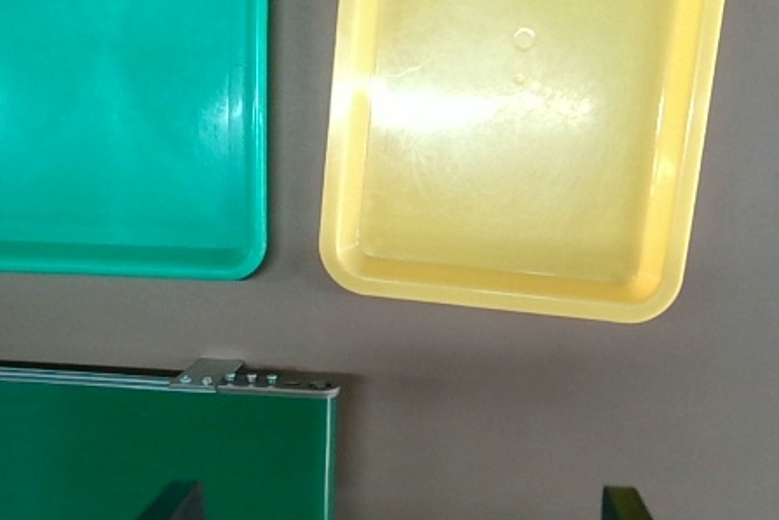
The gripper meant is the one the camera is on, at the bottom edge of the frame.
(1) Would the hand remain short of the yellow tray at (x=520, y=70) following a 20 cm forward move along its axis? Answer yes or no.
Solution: Yes.
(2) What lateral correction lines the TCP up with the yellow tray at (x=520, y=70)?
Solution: Right by 0.062 m.
